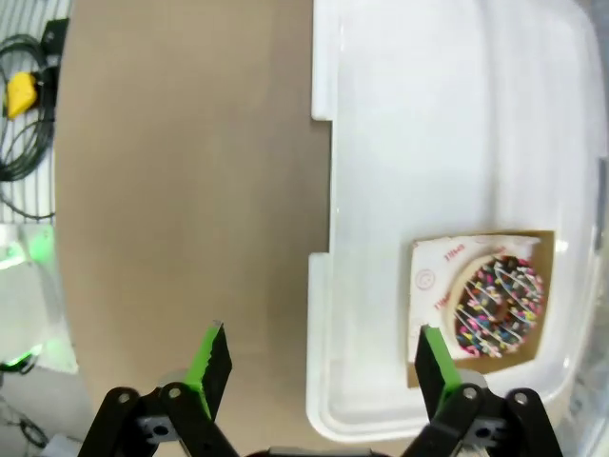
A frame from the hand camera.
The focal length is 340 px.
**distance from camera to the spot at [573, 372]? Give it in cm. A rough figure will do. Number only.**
31

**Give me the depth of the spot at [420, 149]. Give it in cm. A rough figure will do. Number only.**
27

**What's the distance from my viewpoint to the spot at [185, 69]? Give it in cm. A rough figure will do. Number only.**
25

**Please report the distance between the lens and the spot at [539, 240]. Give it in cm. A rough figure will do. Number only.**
26

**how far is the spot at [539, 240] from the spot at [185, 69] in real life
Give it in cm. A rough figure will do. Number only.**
34

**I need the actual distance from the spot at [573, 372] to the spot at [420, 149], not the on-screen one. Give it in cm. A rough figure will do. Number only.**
34

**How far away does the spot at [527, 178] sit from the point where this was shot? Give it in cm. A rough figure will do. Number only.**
27

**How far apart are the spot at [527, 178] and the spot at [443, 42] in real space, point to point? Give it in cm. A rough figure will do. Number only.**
15

